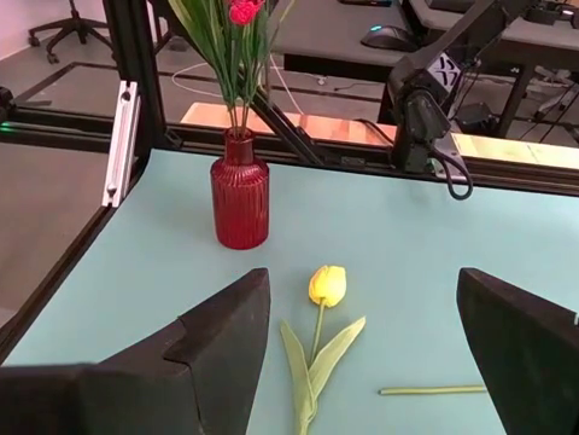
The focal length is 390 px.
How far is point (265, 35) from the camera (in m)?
0.314
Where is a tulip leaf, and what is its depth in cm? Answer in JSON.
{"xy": [329, 355], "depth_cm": 32.6}
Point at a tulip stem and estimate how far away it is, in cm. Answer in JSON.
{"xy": [319, 326], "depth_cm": 36.0}
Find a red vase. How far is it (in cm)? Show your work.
Position in the image: (238, 169)
Edges: (212, 189), (268, 189)
Size in pixels = 268 − 212 = 56 px
Physical size ≈ 5.4 cm
Depth = focal length × physical size / size in pixels = 390 × 5.4 / 56 = 37.6 cm
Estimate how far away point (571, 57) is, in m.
0.823
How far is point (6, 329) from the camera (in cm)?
32.9
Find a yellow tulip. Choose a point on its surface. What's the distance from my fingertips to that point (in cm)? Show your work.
Where the fingertips would meet: at (373, 284), depth ≈ 10.9 cm
Yellow tulip: at (329, 278), depth ≈ 37.2 cm
Ahead = object depth − fingertip depth = 37.2 − 10.9 = 26.3 cm
Right of the fingertips ≈ -1.5 cm
Down from the fingertips ≈ 3.9 cm
Distance = √(ahead² + right² + down²) = √(26.3² + (-1.5)² + 3.9²) = 26.6 cm
